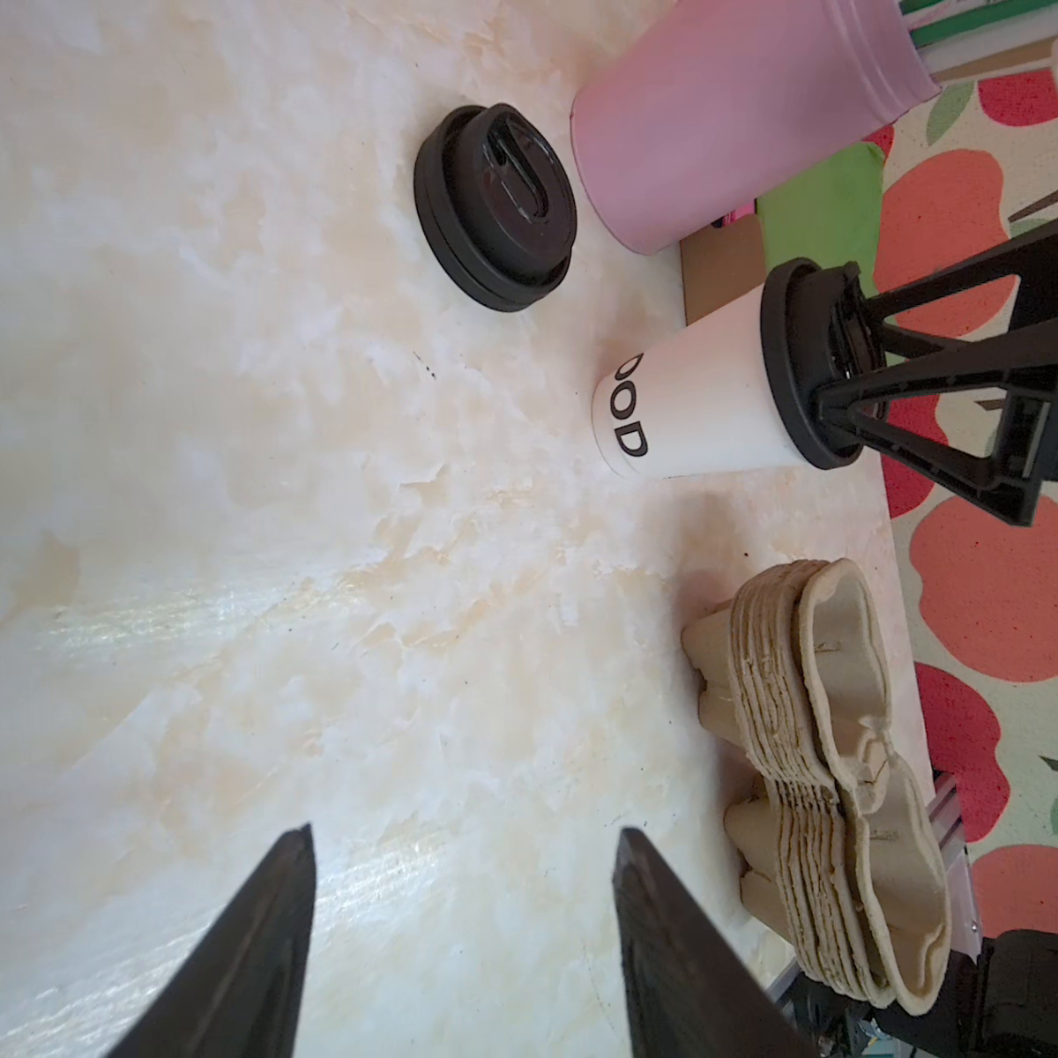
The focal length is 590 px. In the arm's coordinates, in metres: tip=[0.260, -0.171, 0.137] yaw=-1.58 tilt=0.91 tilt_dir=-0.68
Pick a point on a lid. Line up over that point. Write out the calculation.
Lid: at (490, 182)
Going straight down, the gripper lands at: (220, 749)
Gap right in the image ≈ 0.090 m
Gap up in the image ≈ 0.220 m
Image right, in the arm's axes = (cos(yaw), sin(yaw)) = (cos(-1.58), sin(-1.58)) = (-0.009, -1.000)
Image up, in the arm's axes = (-sin(yaw), cos(yaw)) = (1.000, -0.009)
Move = gap right · image right + gap up · image up = 0.090 · (-0.009, -1.000) + 0.220 · (1.000, -0.009) = (0.219, -0.092) m
Goal = tip + move = (0.260, -0.171) + (0.219, -0.092) = (0.479, -0.263) m
Distance to move = √(0.219² + (-0.092)²) = 0.238 m
Lined up before the move (within 0.02 m)? 0.238 ≥ 0.02, so no
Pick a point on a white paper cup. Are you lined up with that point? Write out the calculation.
White paper cup: at (684, 409)
Going straight down, the gripper lands at: (220, 749)
Gap right in the image ≈ 0.187 m
Gap up in the image ≈ 0.135 m
Image right, in the arm's axes = (cos(yaw), sin(yaw)) = (cos(-1.58), sin(-1.58)) = (-0.009, -1.000)
Image up, in the arm's axes = (-sin(yaw), cos(yaw)) = (1.000, -0.009)
Move = gap right · image right + gap up · image up = 0.187 · (-0.009, -1.000) + 0.135 · (1.000, -0.009) = (0.133, -0.188) m
Goal = tip + move = (0.260, -0.171) + (0.133, -0.188) = (0.393, -0.359) m
Distance to move = √(0.133² + (-0.188)²) = 0.230 m
Lined up (within 0.02 m)? 0.230 ≥ 0.02, so no
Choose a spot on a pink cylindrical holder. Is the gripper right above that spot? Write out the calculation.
Pink cylindrical holder: at (749, 85)
Going straight down, the gripper lands at: (220, 749)
Gap right in the image ≈ 0.193 m
Gap up in the image ≈ 0.276 m
Image right, in the arm's axes = (cos(yaw), sin(yaw)) = (cos(-1.58), sin(-1.58)) = (-0.009, -1.000)
Image up, in the arm's axes = (-sin(yaw), cos(yaw)) = (1.000, -0.009)
Move = gap right · image right + gap up · image up = 0.193 · (-0.009, -1.000) + 0.276 · (1.000, -0.009) = (0.274, -0.195) m
Goal = tip + move = (0.260, -0.171) + (0.274, -0.195) = (0.534, -0.366) m
Distance to move = √(0.274² + (-0.195)²) = 0.336 m
Lined up (within 0.02 m)? 0.336 ≥ 0.02, so no
